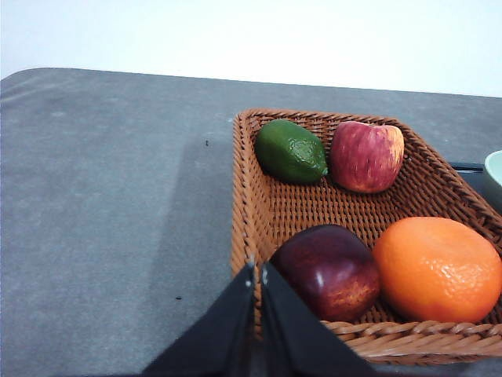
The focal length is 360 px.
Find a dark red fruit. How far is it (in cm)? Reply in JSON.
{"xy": [329, 271], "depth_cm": 19.8}
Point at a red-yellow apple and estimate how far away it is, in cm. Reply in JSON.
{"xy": [366, 155], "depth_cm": 33.1}
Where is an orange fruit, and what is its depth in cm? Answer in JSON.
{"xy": [437, 269], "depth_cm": 20.6}
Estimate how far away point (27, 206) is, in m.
0.325
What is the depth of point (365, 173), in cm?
33.6
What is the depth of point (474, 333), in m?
0.175
